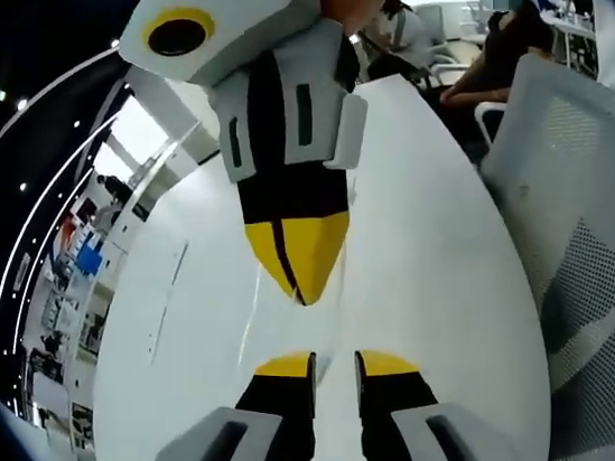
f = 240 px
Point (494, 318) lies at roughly 6.5 inches from the camera.
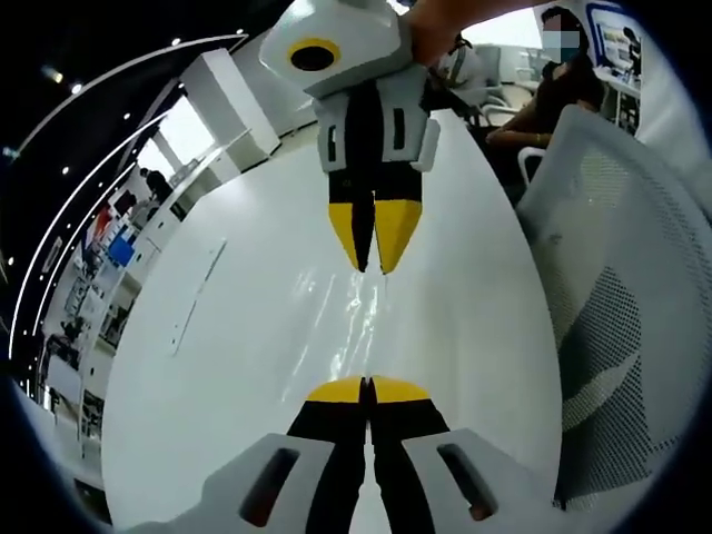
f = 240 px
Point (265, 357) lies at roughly 10.4 inches from the camera.
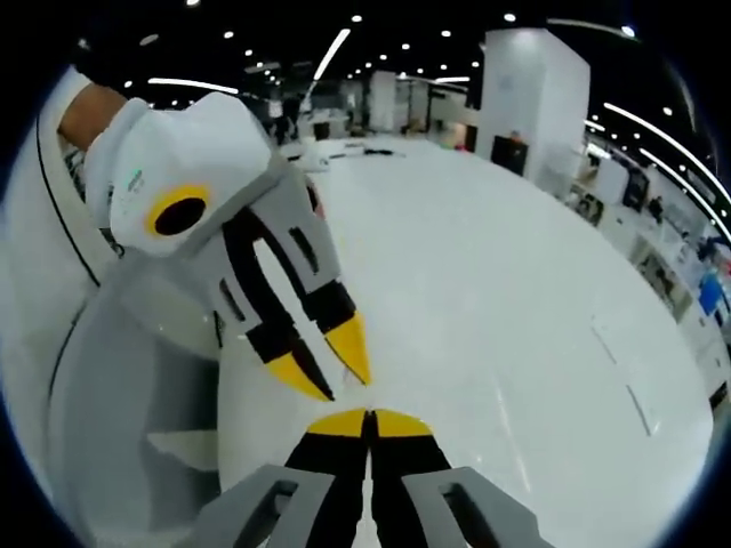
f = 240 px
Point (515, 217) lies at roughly 14.5 inches from the camera.
